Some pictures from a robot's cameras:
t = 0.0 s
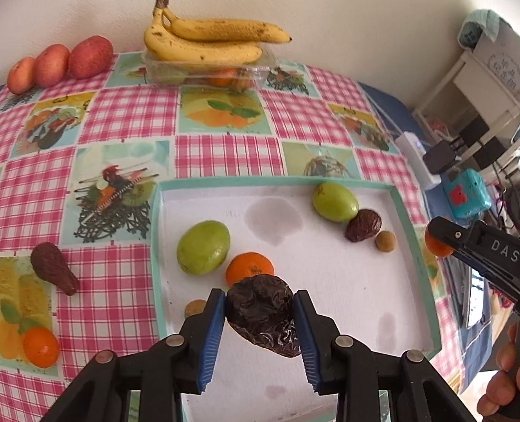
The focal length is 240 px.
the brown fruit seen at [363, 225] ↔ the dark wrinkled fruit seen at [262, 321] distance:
183 mm
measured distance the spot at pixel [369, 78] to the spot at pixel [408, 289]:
496 mm
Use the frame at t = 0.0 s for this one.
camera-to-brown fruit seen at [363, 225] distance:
242 mm
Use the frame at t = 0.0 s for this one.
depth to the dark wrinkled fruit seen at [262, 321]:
100 mm
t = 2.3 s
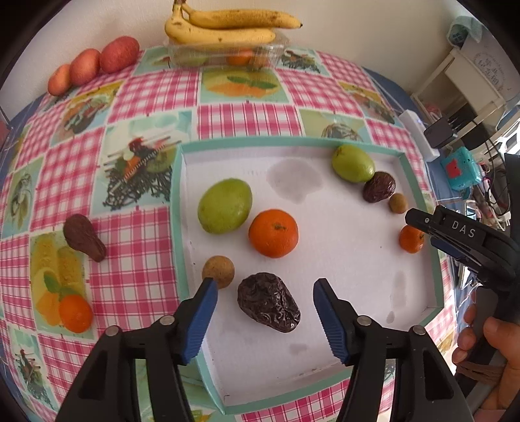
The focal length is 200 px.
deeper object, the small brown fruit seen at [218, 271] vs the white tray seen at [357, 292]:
The white tray
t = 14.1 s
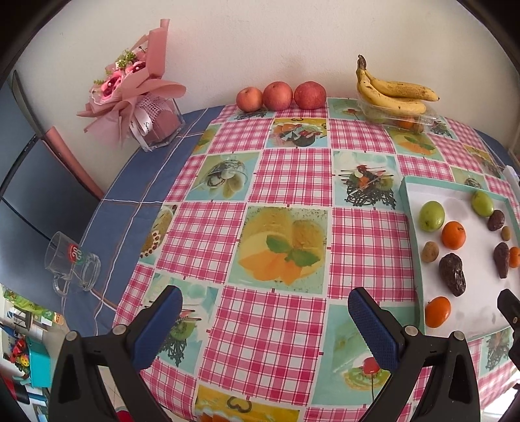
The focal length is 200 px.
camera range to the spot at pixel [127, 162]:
489 mm
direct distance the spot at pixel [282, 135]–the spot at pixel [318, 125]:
81 mm
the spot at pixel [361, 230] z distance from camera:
235 mm
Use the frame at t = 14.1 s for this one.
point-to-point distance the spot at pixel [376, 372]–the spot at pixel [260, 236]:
221 mm
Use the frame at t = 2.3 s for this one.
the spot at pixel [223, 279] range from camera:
141 mm
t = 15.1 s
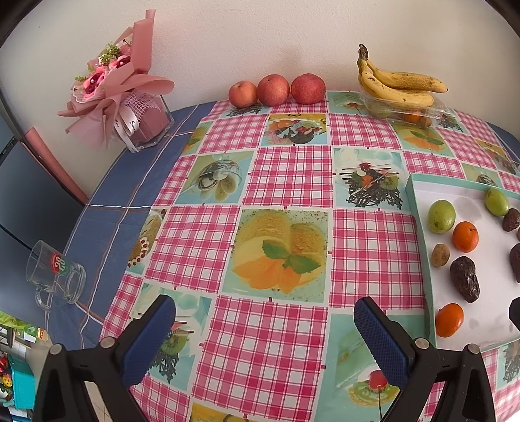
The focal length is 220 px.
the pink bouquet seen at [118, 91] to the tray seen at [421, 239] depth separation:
119 mm
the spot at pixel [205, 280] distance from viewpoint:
242 mm
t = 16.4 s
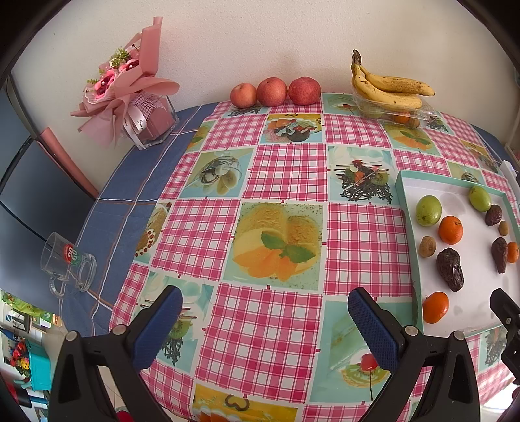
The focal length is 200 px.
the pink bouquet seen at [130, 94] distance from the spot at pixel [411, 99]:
573 mm
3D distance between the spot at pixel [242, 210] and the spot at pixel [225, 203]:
31 mm
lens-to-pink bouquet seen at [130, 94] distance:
263 mm
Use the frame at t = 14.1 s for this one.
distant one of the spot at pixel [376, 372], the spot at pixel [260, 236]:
The spot at pixel [260, 236]
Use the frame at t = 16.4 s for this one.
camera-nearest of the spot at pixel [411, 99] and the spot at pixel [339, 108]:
The spot at pixel [411, 99]
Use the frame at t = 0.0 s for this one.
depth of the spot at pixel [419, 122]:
545 mm
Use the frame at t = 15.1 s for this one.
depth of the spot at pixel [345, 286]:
203 mm
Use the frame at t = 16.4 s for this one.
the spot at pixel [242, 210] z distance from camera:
280 mm
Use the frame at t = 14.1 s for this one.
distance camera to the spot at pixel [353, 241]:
231 mm
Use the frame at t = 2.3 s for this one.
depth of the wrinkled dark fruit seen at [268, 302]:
131 mm
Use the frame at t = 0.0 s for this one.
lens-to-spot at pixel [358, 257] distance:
251 mm
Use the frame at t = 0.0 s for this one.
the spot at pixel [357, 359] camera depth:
60 mm
